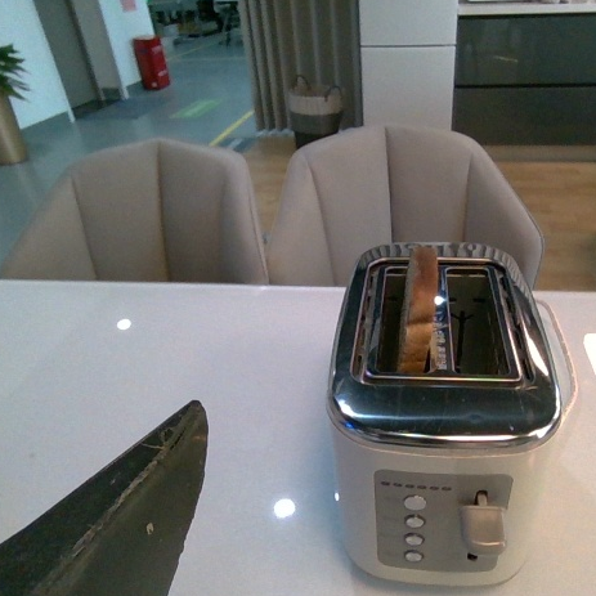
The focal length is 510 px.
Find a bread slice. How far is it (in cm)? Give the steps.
Pixel: (421, 277)
Opposite edges: (402, 308), (434, 312)
Span in pixels = sqrt((434 - 402)^2 + (312 - 308)^2) = 32 px
Actual span: about 2.4 cm
Depth = focal length * actual span / span in pixels = 510 * 2.4 / 32 = 38.2 cm
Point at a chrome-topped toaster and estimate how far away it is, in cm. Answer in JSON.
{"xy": [444, 447], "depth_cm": 29.7}
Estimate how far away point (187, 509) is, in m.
0.090
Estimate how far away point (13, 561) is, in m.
0.061
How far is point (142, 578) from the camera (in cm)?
7.7
